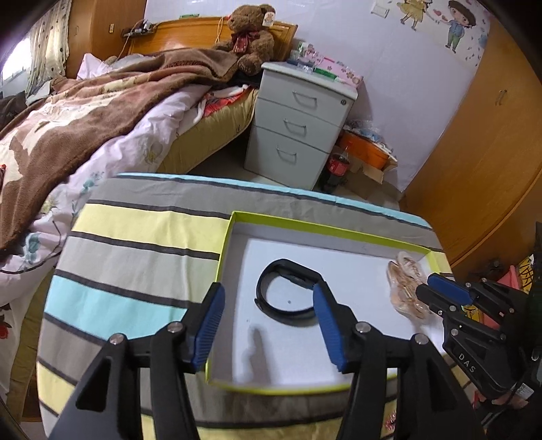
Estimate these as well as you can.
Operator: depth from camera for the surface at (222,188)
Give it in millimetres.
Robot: That's 254 millimetres.
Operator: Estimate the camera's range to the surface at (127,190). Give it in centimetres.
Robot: About 22.0 centimetres.
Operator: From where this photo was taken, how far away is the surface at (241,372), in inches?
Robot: Close to 5.4 inches.
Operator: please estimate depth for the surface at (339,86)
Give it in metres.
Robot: 0.655 metres from the camera.
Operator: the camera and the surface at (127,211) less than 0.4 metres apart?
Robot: Yes.
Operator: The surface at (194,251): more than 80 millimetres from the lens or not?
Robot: Yes.
